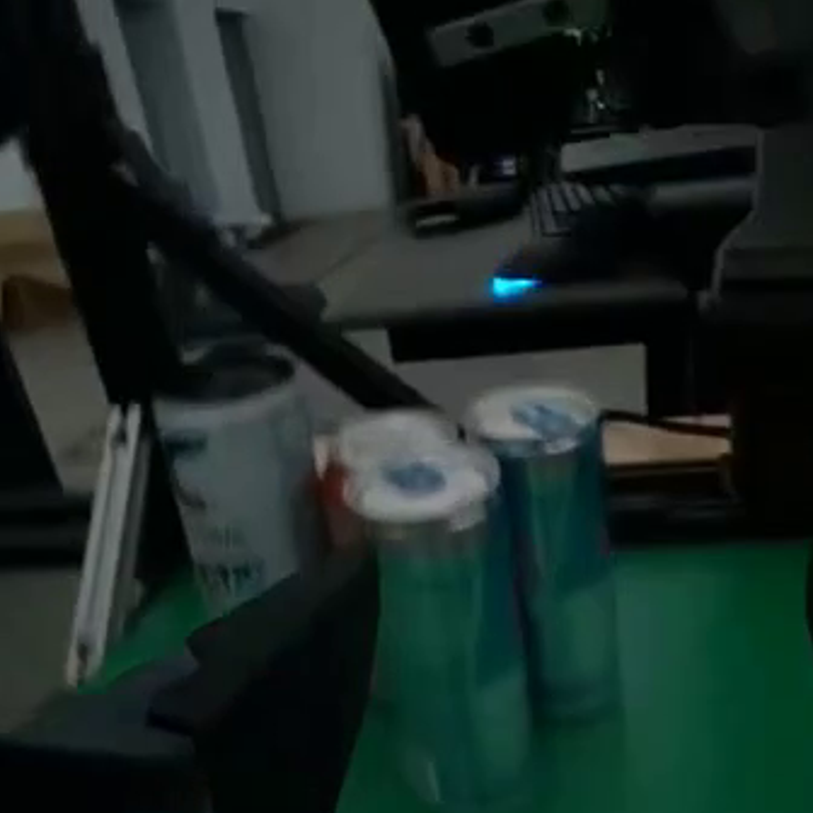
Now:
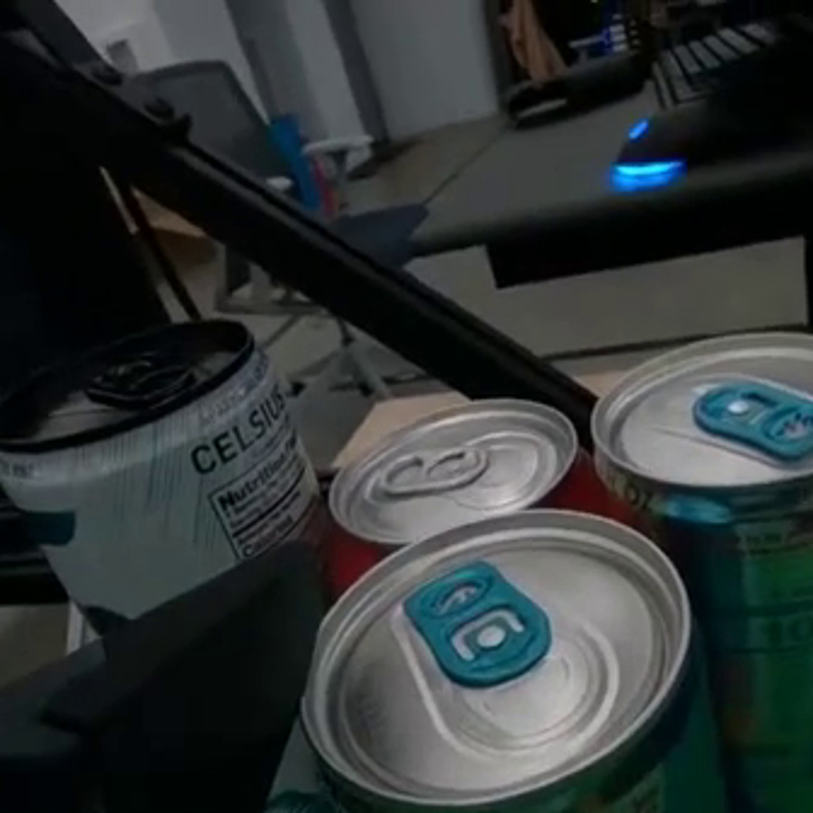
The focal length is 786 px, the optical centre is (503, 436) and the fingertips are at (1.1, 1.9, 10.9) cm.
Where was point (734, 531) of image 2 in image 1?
[525, 461]
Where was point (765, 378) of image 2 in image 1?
[545, 402]
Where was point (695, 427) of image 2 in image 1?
[512, 420]
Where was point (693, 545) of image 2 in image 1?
[507, 467]
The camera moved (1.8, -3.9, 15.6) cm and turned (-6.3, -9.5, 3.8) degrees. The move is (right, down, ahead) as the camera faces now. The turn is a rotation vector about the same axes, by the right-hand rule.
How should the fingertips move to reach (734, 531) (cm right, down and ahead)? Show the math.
Same point in image 1: (525, 461)
Lens distortion: small
Without the rotation = (525, 461) rotated by (6.3, 9.5, -3.8) degrees = (656, 368)
Disparity in y = 368 - 531 = -163 px
Pixels from centre = 368 - 436 = -68 px
Depth = (focal length * move down - pixels from centre * move ahead) / disparity = (786 * (-3.9) - (-68) * 15.6) / (-163) = (-3065.4 - (-1060.8)) / (-163) = -2004.6 / (-163) = 12.3 cm
Right of the camera = (x - centre x) * depth / focal length = (734 - 503) * 12.3 / 786 = 3.6 cm
Down from the camera = (y - centre y) * depth / focal length = (531 - 436) * 12.3 / 786 = 1.5 cm
From the fingertips = (right, down, depth) - fingertips = (3.6, 1.5, 12.3) - (1.1, 1.9, 10.9) = (2.5, -0.4, 1.4) cm
Between the fingers? maybe
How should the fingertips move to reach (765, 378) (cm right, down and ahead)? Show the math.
Same point in image 1: (545, 402)
Lens distortion: small
Without the rotation = (545, 402) rotated by (6.3, 9.5, -3.8) degrees = (674, 305)
Disparity in x = 674 - 765 = -91 px
Pixels from centre = 674 - 503 = 171 px
Depth = (focal length * move right - pixels from centre * move ahead) / disparity = (786 * 1.8 - 171 * 15.6) / (-91) = (1414.8 - 2667.6) / (-91) = -1252.8 / (-91) = 13.8 cm
Right of the camera = (x - centre x) * depth / focal length = (765 - 503) * 13.8 / 786 = 4.6 cm
Down from the camera = (y - centre y) * depth / focal length = (378 - 436) * 13.8 / 786 = -1.0 cm
From the fingertips = (right, down, depth) - fingertips = (4.6, -1.0, 13.8) - (1.1, 1.9, 10.9) = (3.5, -2.9, 2.9) cm
Between the fingers? no
